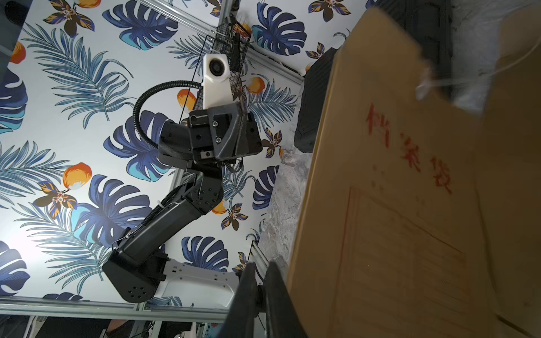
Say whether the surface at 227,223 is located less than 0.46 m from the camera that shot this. No.
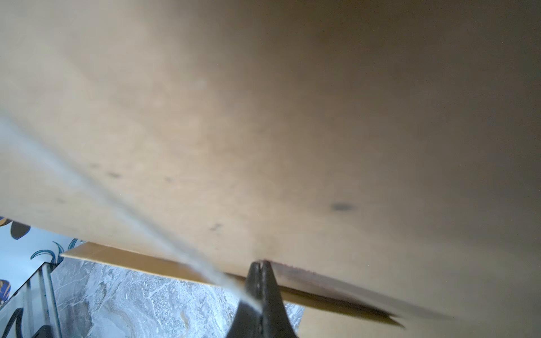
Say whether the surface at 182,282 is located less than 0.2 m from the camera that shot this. No.
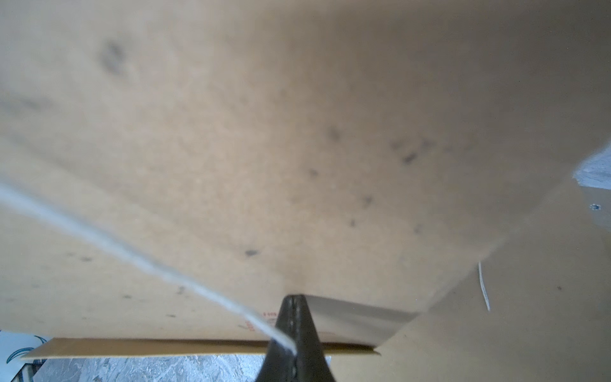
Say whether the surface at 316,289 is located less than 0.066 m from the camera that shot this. No.
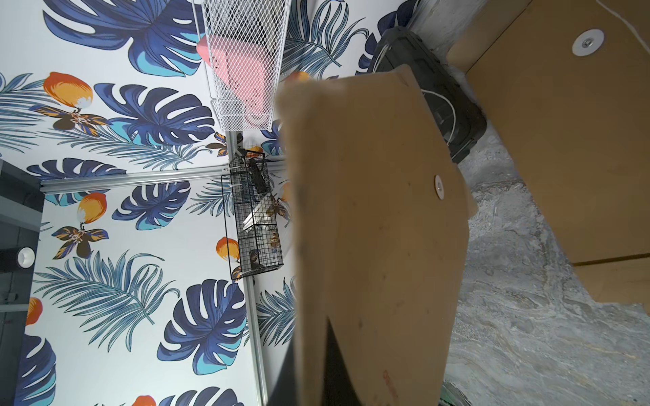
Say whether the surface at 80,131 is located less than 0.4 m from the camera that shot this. No.
